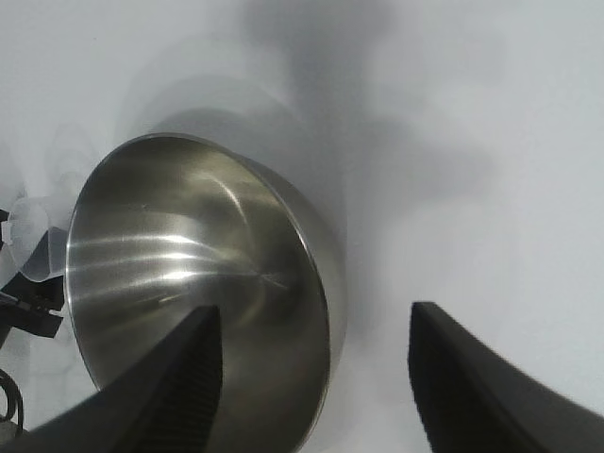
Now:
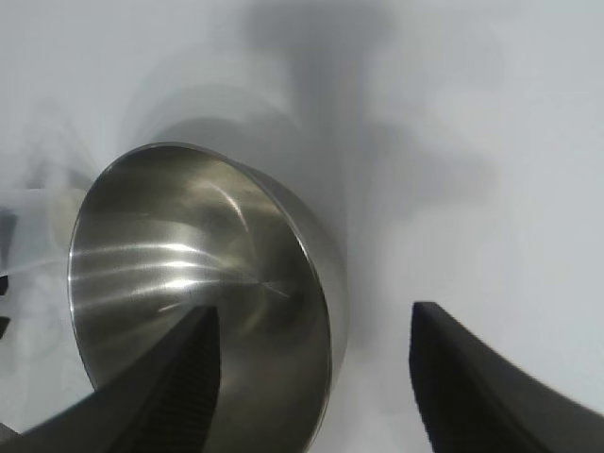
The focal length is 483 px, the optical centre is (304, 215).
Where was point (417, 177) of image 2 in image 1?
[416, 172]
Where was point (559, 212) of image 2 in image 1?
[556, 208]
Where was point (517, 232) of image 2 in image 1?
[515, 227]
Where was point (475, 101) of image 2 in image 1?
[474, 96]
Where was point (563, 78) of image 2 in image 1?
[563, 74]
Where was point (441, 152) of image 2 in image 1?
[440, 147]
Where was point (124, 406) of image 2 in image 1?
on the gripper
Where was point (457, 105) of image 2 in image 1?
[456, 100]
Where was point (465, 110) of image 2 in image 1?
[465, 105]
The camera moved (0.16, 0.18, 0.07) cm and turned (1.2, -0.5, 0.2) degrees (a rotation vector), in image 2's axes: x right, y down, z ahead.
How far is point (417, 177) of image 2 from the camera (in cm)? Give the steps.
Match in image 1: (416, 172)
Lens distortion: small
Without the rotation = (416, 172) rotated by (-1.2, 0.5, -0.2) degrees = (420, 182)
Shift in y = 182 - 177 = 5 px, too small to triangulate
Depth by eye ≈ 20.3 cm
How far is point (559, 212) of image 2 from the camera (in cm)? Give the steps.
Match in image 1: (556, 208)
Lens distortion: small
Without the rotation = (556, 208) rotated by (-1.2, 0.5, -0.2) degrees = (561, 217)
Shift in y = 217 - 212 = 5 px, too small to triangulate
Depth by eye ≈ 18.0 cm
